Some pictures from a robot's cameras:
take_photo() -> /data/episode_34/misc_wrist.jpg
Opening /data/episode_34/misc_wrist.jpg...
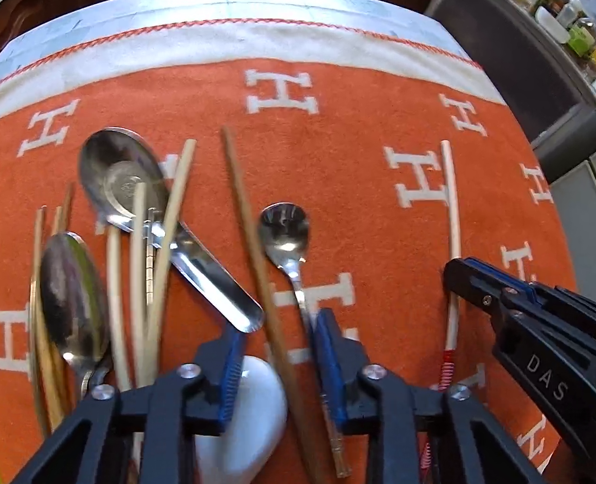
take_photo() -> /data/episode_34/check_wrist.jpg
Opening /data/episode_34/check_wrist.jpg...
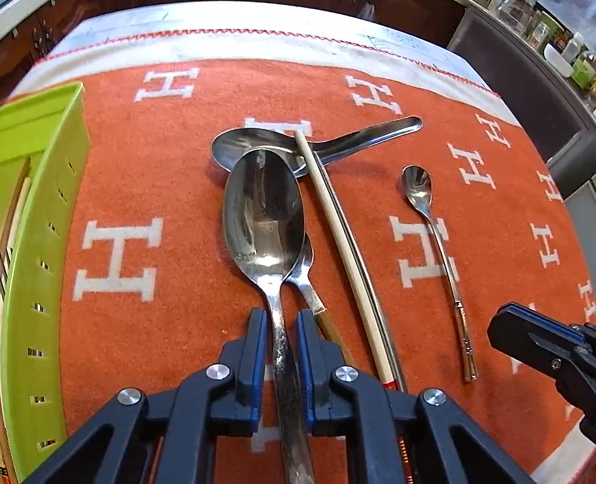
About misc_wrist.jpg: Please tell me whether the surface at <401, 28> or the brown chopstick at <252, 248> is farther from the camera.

surface at <401, 28>

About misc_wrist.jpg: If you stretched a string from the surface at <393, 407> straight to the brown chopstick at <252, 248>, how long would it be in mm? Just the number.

94

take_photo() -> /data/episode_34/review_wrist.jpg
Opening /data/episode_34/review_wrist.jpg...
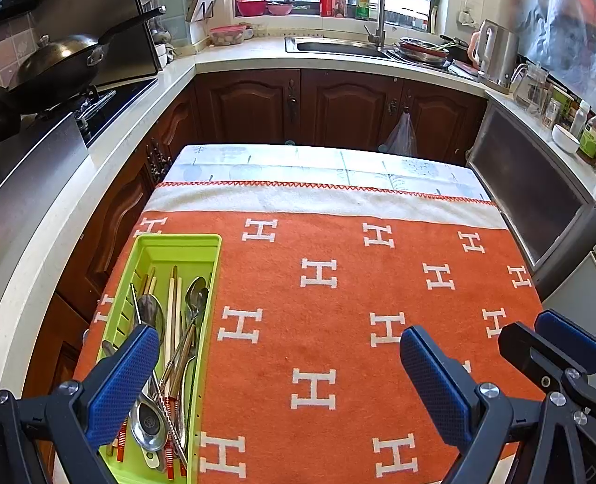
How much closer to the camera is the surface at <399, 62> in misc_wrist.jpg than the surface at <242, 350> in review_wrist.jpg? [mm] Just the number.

72

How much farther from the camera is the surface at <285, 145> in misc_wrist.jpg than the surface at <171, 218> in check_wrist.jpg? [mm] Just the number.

22

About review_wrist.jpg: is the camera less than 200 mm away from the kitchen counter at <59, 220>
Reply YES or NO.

NO

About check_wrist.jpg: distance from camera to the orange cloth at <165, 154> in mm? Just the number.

154

